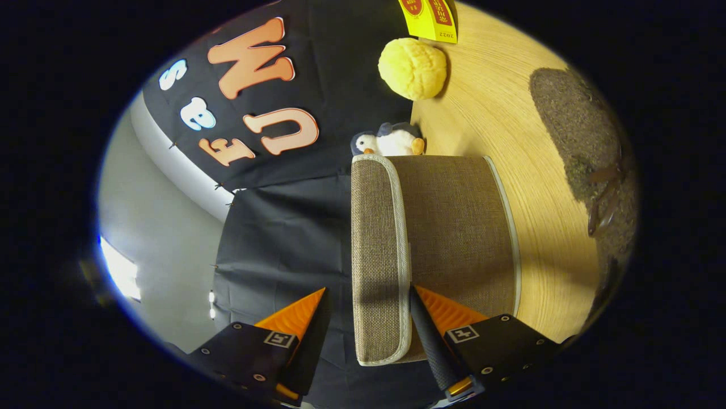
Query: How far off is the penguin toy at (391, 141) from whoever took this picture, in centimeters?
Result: Estimated at 47.7 cm.
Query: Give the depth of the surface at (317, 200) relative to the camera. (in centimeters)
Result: Maybe 104.3 cm.
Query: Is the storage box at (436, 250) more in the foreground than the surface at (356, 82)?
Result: Yes.
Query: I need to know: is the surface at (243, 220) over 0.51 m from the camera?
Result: Yes.
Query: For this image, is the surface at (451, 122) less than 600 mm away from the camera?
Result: Yes.
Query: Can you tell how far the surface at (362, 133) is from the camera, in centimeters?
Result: It's roughly 50.1 cm from the lens.
